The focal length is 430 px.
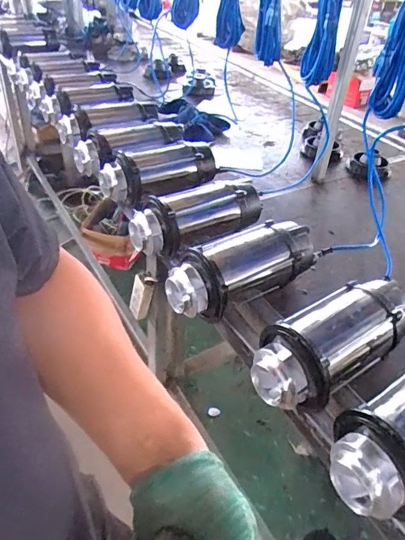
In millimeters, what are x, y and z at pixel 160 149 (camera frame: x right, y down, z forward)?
(-117, -333, 1174)

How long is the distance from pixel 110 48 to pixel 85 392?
232.5 cm

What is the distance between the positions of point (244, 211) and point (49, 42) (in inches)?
76.32

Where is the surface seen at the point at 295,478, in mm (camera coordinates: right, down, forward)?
(302, 665, 1432)

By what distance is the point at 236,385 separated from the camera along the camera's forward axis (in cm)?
164.1

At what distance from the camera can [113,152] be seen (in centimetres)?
109.9

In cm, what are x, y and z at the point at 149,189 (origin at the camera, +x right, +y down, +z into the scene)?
(-13.6, -21.0, 111.3)

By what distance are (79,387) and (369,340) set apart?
0.499 m

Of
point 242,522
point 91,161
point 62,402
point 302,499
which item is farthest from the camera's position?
point 302,499

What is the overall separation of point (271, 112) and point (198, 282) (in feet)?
4.101

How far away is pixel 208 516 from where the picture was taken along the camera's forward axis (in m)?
0.333

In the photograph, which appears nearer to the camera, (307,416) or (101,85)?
(307,416)

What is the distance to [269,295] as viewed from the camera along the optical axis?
907mm

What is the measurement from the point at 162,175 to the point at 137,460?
88.0 cm

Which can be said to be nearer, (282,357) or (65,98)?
(282,357)

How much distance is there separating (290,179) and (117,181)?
1.777ft

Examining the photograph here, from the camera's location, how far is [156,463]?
14.52 inches

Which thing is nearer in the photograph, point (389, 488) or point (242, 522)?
point (242, 522)

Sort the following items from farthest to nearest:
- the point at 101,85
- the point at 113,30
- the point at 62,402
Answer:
the point at 113,30
the point at 101,85
the point at 62,402

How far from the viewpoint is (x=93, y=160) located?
118.0cm

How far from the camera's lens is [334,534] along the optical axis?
1297 mm

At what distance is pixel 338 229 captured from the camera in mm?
1088

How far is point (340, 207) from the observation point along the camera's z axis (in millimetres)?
1172
